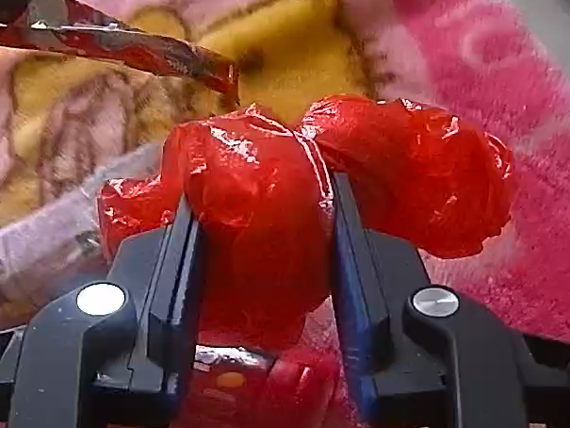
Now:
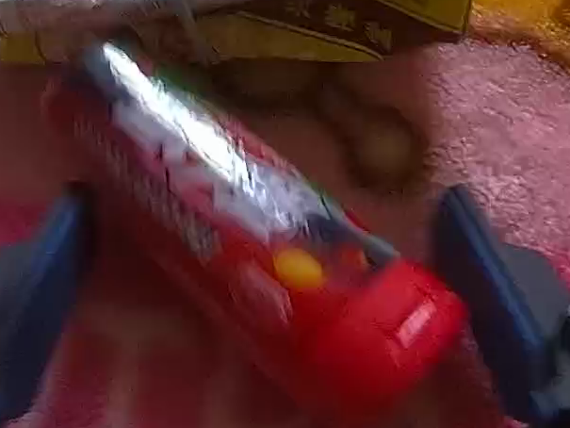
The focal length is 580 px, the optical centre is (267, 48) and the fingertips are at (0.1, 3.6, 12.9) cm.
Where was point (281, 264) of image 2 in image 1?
[221, 381]
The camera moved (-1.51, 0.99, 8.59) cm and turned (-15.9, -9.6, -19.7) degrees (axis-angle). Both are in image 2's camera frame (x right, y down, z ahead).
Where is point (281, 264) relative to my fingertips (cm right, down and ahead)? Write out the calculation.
In image 1: (221, 381)
Lens distortion: too large to triangulate
Depth by eye ≈ 8.7 cm
Right of the camera ≈ 0.2 cm
Down from the camera ≈ 3.4 cm
Offset = (right, down, depth) - fingertips = (0.2, 3.4, 8.7) - (0.1, 3.6, 12.9) = (0.1, -0.2, -4.2) cm
Would closing now pinch that exact spot? maybe
